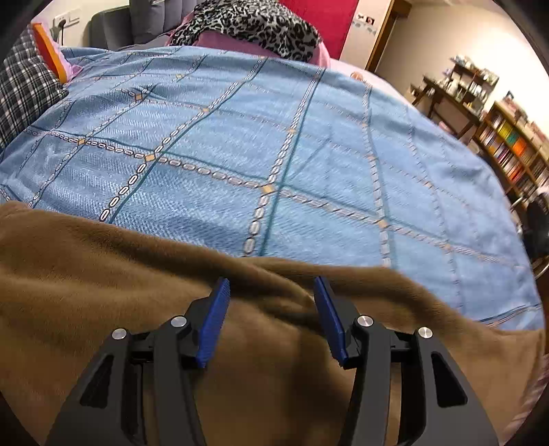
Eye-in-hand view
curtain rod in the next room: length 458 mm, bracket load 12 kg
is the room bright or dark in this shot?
Bright

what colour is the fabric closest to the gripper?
The fabric closest to the gripper is brown.

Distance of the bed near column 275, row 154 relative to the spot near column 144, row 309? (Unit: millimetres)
Approximately 207 millimeters.

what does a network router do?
A router forwards data packets between different networks.

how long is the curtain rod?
458 mm

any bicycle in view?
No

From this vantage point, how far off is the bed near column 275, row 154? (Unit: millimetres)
The depth is 238 millimeters.

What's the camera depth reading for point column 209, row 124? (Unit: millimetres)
Approximately 246 millimeters.

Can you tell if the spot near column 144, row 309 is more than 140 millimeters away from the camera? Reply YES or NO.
NO.

